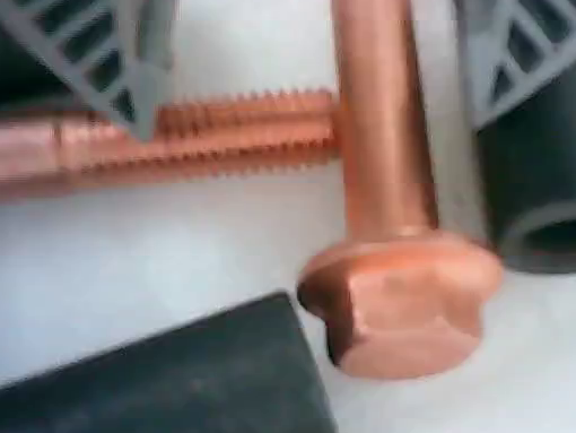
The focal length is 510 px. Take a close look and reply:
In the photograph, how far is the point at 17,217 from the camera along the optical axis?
0.463 ft

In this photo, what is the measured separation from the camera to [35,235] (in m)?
0.14

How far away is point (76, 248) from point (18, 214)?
0.058 feet

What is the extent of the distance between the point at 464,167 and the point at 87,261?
106 millimetres

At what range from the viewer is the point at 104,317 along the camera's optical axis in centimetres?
14.9

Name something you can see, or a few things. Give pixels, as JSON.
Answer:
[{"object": "black tubular sleeve", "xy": [129, 412]}]

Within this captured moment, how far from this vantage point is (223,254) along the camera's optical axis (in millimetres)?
140

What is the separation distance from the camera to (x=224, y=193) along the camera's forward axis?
0.441ft

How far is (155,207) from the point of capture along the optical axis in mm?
137

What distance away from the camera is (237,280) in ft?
0.47

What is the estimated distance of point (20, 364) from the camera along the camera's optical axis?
0.16 meters

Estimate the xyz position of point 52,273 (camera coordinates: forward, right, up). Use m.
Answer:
(0.145, -0.066, -0.016)

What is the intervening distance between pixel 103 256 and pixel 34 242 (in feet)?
0.06

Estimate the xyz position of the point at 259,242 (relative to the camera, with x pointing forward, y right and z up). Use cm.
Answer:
(13.8, -0.8, -0.7)

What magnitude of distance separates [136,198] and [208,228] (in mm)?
21
